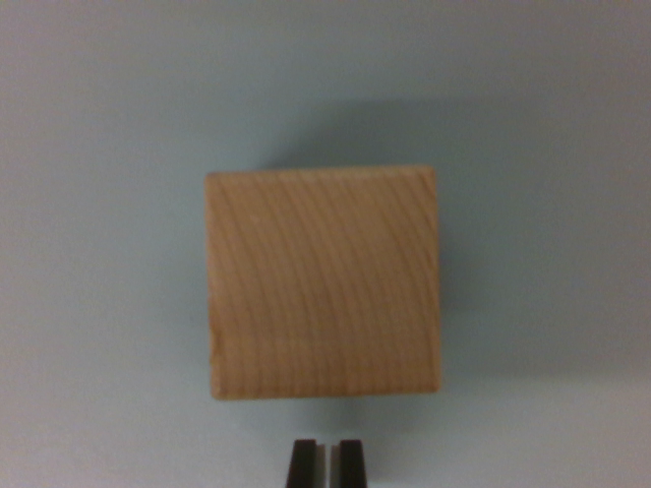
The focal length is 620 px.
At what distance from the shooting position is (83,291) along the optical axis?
0.159 meters

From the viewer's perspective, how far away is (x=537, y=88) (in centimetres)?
15.7

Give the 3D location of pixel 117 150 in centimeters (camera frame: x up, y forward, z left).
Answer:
(2.5, 15.7, 5.3)

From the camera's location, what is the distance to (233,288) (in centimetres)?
11.5

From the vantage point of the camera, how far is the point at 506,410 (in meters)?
0.162

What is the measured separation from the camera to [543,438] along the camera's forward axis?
16.2 cm

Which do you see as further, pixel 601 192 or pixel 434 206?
pixel 601 192

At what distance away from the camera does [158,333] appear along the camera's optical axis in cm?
16.0

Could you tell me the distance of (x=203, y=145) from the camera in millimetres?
157

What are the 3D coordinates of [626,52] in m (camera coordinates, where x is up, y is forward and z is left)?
(0.050, 0.157, -0.074)

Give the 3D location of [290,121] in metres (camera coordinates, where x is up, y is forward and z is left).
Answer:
(0.033, 0.157, 0.010)

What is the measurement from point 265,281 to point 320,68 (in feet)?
0.217

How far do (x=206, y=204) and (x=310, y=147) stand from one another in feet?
0.160

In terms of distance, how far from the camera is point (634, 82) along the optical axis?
0.516 feet

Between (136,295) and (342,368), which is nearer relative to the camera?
(342,368)

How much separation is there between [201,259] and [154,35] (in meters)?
0.057

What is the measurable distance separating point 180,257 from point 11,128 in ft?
0.172

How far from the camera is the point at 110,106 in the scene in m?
0.156

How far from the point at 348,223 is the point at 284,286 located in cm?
1.7

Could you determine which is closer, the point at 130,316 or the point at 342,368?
the point at 342,368

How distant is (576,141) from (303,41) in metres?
0.073
